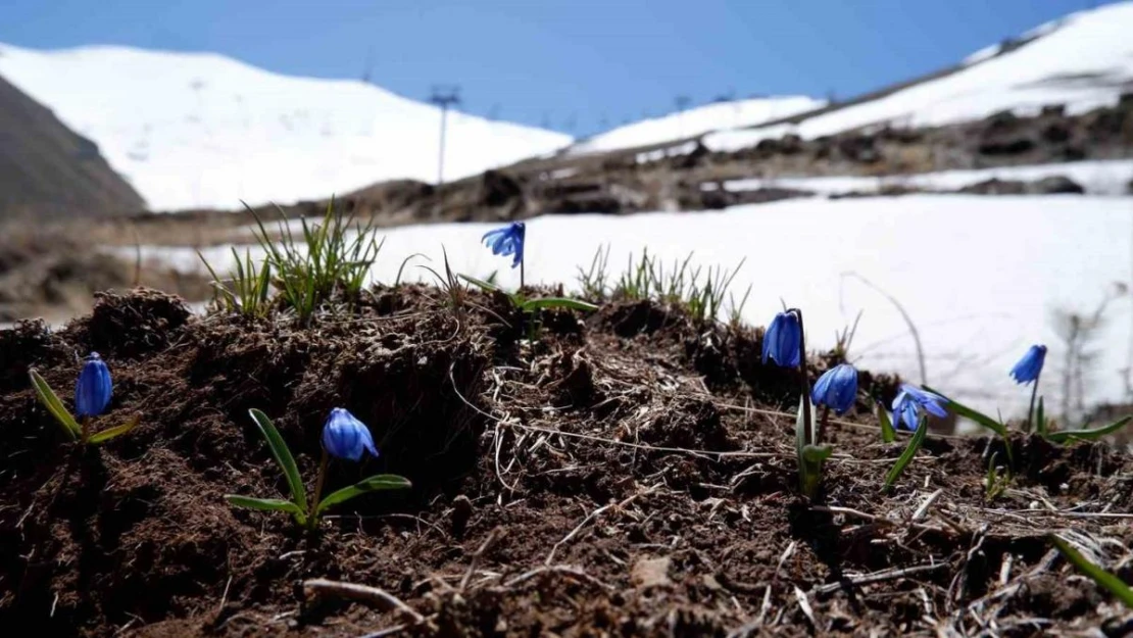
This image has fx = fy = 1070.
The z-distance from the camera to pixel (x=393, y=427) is 56.1cm.
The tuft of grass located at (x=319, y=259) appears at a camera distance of 64.5cm.
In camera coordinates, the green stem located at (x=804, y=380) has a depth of 53.0cm.
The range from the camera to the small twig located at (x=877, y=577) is 47.8cm.
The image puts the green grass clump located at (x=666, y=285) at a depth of 80.7cm.
